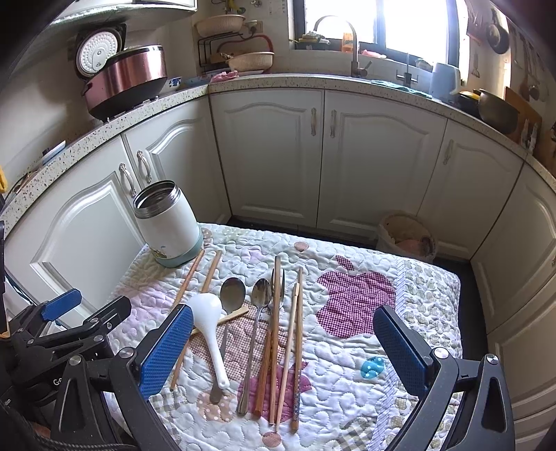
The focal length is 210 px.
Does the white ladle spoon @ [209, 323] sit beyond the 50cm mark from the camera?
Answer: Nope
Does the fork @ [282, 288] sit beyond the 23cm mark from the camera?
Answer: Yep
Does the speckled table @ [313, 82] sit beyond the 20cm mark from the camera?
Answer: Yep
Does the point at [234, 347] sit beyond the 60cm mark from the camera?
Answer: Nope
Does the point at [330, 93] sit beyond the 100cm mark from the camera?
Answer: Nope
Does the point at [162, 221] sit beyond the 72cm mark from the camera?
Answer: Nope
